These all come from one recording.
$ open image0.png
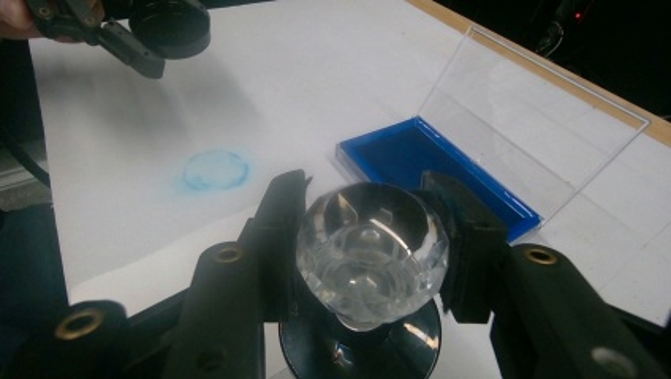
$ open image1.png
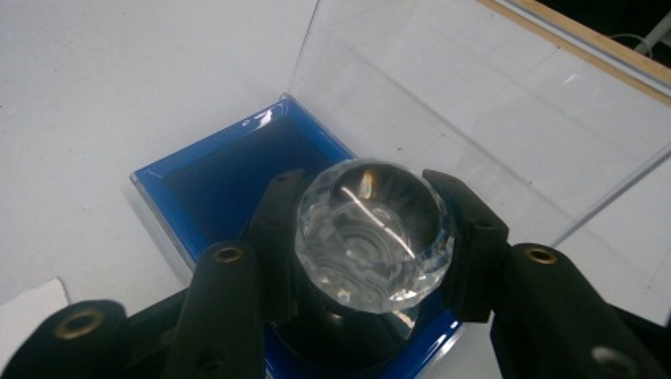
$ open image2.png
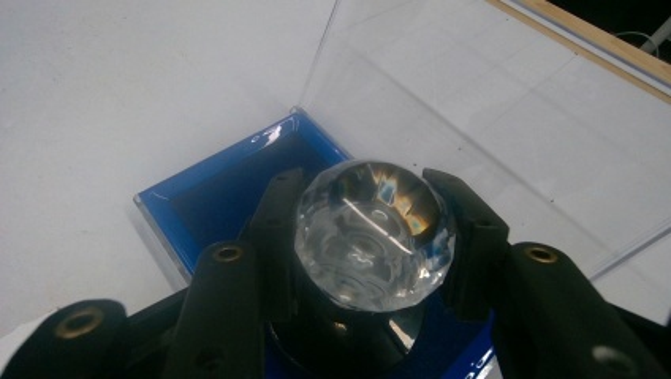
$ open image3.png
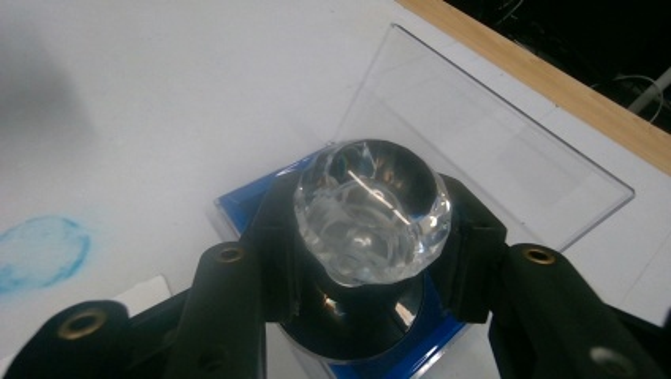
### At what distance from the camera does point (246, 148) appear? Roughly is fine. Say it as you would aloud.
two hundred forty-two millimetres

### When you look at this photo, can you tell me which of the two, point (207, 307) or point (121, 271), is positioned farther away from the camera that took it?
point (121, 271)

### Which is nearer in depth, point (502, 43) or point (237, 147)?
point (237, 147)

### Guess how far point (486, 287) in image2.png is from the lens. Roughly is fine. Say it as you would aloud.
eighty-two millimetres

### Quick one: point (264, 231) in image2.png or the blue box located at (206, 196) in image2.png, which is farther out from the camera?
the blue box located at (206, 196) in image2.png

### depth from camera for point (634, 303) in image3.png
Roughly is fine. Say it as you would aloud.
two hundred three millimetres

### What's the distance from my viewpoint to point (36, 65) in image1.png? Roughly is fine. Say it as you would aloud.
one hundred ninety-nine millimetres

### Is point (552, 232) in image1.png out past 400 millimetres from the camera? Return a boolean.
false

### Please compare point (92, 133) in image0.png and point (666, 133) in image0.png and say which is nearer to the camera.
point (92, 133) in image0.png

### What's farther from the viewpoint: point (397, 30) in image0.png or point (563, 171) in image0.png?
point (397, 30) in image0.png

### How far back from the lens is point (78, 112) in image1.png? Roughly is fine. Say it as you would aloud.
one hundred eighty-three millimetres

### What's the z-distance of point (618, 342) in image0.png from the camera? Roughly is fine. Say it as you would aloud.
fifty millimetres

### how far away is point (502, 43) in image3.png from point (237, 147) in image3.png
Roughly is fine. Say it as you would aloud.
three hundred forty-six millimetres

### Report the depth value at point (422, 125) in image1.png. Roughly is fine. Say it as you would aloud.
two hundred three millimetres

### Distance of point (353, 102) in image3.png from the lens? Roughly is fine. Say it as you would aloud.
two hundred eighty-four millimetres

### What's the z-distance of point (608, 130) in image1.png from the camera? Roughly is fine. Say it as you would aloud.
two hundred eighteen millimetres

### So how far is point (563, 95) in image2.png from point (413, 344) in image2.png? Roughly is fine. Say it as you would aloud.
two hundred seven millimetres

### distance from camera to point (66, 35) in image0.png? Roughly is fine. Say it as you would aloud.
two hundred twenty-seven millimetres

